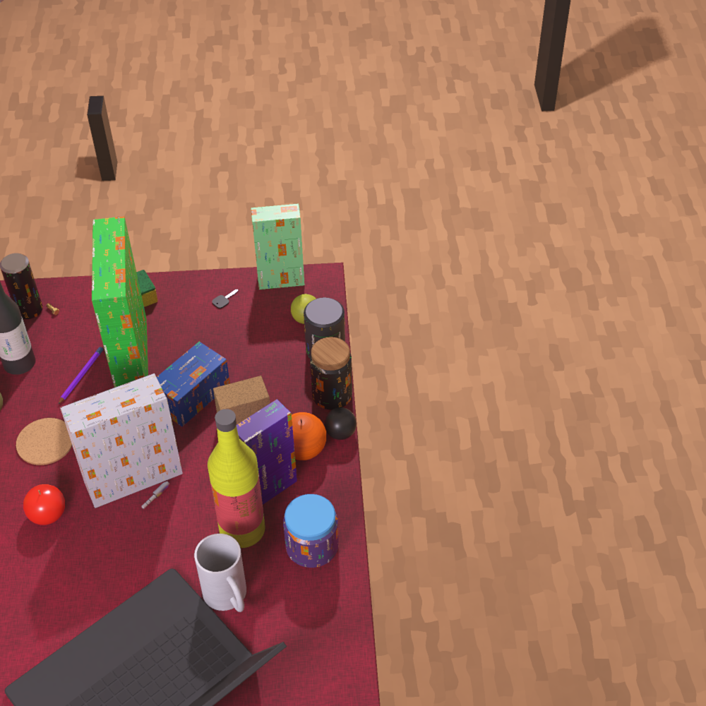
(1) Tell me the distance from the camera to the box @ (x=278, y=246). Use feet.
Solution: 7.2 ft.
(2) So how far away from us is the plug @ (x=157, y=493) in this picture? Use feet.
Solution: 6.4 ft.
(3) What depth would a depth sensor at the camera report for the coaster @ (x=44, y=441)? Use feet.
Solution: 6.7 ft.
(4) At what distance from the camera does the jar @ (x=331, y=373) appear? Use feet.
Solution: 6.6 ft.
